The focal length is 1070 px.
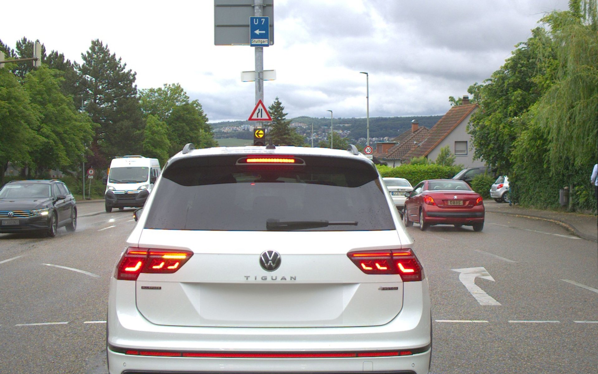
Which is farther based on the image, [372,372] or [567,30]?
[567,30]

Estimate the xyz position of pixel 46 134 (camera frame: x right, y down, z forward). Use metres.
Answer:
(-17.11, -3.32, 72.80)

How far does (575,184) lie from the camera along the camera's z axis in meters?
41.0

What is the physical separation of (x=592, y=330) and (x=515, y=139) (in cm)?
3759

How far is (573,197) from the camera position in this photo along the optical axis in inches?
1596

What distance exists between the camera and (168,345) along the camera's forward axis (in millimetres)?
5395

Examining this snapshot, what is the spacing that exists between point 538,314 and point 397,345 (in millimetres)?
6707

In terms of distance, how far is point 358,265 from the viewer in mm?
5424

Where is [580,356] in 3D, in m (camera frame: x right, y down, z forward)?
(2.41, 1.46, 9.10)

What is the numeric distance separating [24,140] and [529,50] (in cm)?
3388

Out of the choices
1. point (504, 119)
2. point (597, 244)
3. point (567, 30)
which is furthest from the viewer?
point (504, 119)

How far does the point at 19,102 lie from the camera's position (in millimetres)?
66560

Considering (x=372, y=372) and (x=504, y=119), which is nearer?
(x=372, y=372)

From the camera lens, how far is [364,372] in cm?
537

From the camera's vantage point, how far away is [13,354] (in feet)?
29.7

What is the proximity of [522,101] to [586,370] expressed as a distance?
40.0 metres

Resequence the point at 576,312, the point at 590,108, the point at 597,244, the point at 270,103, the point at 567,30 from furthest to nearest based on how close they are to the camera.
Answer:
the point at 567,30 > the point at 270,103 > the point at 590,108 > the point at 597,244 > the point at 576,312

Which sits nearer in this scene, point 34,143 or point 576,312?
point 576,312

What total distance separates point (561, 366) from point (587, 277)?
7558 millimetres

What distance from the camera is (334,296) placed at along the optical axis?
17.8 ft

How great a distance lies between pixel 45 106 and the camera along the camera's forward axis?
224ft

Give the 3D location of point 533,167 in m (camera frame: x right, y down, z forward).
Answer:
(10.28, -0.70, 46.44)

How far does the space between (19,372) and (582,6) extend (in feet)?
116
